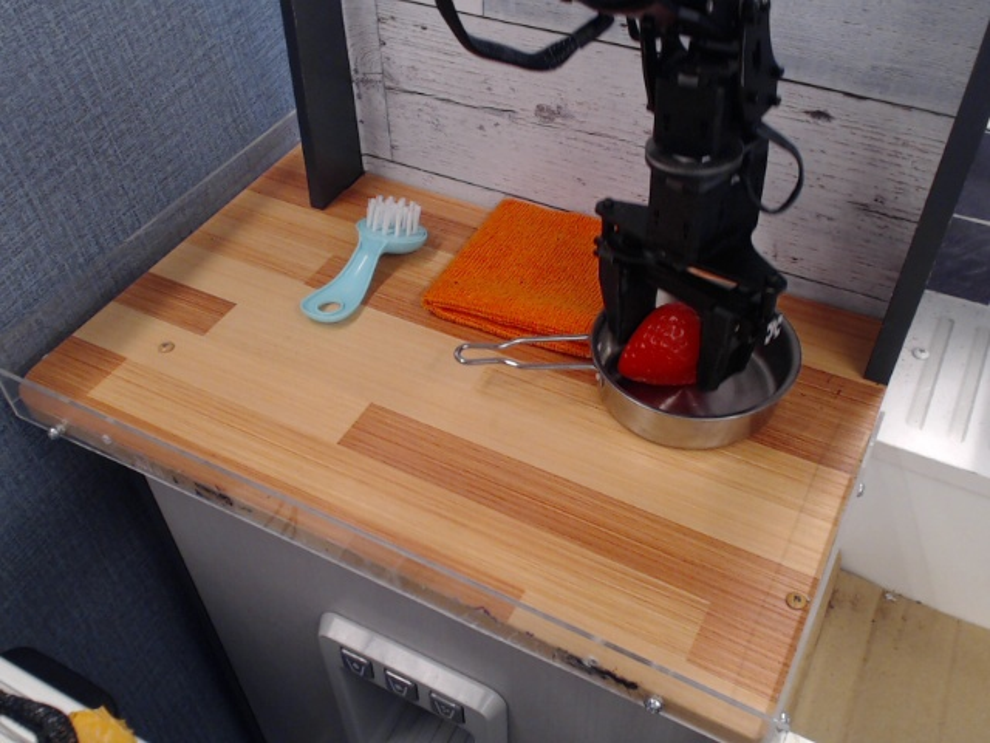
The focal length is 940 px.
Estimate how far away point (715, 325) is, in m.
0.410
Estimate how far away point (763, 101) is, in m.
0.380
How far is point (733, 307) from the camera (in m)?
0.404
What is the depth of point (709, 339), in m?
0.417
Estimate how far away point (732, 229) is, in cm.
41.6
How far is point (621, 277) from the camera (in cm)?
44.7
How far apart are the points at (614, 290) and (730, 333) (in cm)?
6.8
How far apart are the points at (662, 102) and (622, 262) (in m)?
0.086
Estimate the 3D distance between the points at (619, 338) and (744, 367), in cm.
6.4
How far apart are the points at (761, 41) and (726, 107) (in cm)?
2.7
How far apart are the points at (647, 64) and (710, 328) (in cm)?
11.6
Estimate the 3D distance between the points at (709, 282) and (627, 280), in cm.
4.2
